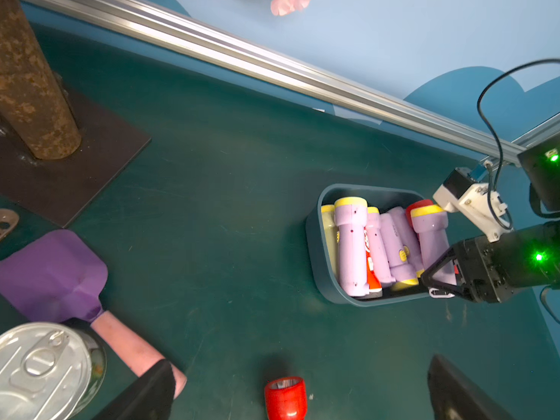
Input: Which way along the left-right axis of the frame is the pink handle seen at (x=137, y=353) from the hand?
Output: left
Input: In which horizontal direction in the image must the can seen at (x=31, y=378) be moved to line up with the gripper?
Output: right
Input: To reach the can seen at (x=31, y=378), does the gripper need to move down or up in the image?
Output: down
